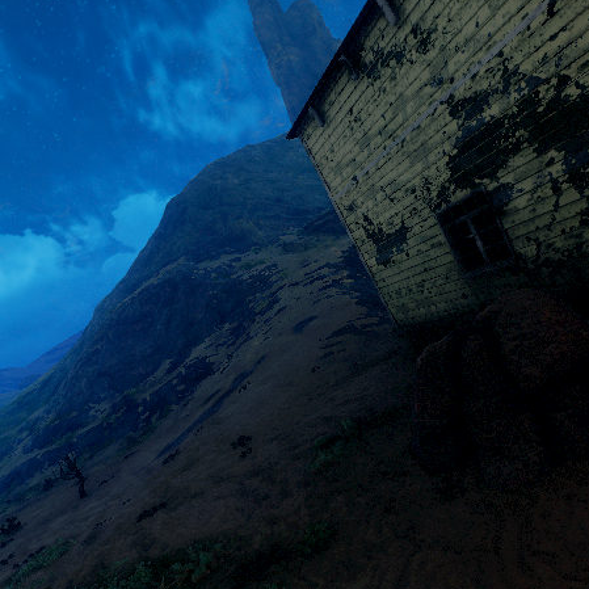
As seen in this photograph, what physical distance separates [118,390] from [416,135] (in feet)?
106

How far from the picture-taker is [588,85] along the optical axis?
5.69 meters

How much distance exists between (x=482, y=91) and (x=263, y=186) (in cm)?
4768

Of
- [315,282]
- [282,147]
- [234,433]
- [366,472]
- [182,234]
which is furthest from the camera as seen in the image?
[282,147]

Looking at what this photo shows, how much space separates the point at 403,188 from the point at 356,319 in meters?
9.70

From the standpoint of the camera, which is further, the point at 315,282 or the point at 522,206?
the point at 315,282

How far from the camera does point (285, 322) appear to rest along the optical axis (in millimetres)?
22396

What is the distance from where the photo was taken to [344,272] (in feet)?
83.0

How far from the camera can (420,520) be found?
4966 mm

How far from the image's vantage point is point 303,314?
21863mm

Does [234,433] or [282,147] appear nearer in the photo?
[234,433]

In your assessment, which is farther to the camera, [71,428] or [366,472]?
[71,428]

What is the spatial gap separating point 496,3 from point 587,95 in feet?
6.15

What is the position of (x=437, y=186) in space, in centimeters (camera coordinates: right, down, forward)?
(288, -212, 857)

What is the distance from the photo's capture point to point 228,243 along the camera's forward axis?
44853mm

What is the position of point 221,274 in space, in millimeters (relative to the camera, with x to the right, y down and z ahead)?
(-6060, -1498, 35778)

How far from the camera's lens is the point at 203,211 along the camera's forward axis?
165 ft

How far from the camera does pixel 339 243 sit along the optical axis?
3086 cm

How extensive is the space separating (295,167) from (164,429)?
49.5 metres

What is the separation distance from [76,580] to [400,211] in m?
10.7

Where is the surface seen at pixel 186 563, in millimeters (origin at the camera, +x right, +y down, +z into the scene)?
(-1884, 4711, 6968)

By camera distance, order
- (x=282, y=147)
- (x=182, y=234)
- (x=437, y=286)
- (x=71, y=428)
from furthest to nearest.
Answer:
(x=282, y=147) → (x=182, y=234) → (x=71, y=428) → (x=437, y=286)

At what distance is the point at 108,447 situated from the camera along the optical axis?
25840 mm
